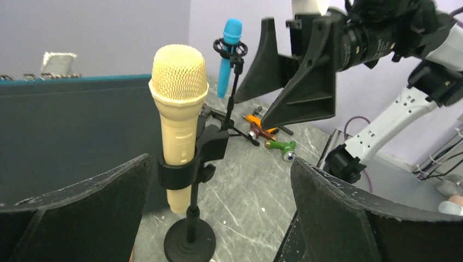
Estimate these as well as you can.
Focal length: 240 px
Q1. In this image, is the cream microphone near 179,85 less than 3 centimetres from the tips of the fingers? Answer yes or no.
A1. No.

